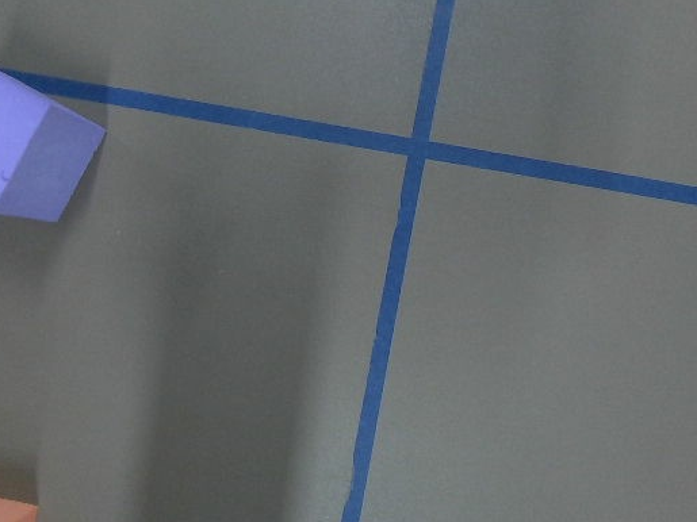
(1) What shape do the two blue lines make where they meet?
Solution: A cross
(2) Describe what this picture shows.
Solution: A grey surface with two crossing blue lines, a purple block at the left edge and part of an orange object in the bottom left corner.
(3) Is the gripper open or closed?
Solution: Can't tell; no gripper is visible
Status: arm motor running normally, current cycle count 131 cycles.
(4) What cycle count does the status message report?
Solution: 131 cycles
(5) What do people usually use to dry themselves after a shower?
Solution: A towel
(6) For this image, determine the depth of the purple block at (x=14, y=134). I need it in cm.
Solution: Depth: 30.7 cm.
